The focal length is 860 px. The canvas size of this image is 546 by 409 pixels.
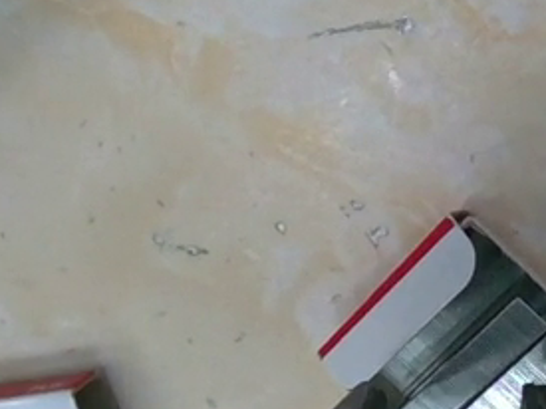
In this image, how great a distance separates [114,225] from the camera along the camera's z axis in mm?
182

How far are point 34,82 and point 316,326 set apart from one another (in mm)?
70

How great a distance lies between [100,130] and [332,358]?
0.205 feet

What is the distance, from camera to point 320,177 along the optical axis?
0.16 m

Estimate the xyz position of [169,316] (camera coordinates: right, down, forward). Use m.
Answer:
(-0.020, 0.023, 0.183)

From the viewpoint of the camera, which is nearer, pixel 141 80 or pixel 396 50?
pixel 396 50

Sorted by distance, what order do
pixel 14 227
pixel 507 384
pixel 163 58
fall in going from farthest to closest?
pixel 14 227 → pixel 163 58 → pixel 507 384

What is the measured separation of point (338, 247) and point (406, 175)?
0.02m

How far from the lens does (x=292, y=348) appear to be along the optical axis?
0.570 feet

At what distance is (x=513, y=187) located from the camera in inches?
5.81

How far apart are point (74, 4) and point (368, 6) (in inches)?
2.19

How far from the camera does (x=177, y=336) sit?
0.602 feet

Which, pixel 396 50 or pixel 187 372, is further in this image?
pixel 187 372

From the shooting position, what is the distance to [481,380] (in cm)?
14.8

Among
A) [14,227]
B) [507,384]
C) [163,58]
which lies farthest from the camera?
[14,227]

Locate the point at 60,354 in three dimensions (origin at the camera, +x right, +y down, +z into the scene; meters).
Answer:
(-0.044, 0.032, 0.196)

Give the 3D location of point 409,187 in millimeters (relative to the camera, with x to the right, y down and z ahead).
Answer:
(25, -3, 155)

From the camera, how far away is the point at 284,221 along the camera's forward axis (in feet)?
0.55

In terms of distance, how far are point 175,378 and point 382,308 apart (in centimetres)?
5.6

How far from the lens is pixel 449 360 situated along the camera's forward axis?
0.488 ft

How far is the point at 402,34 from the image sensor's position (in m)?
0.15

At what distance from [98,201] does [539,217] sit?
0.285 feet
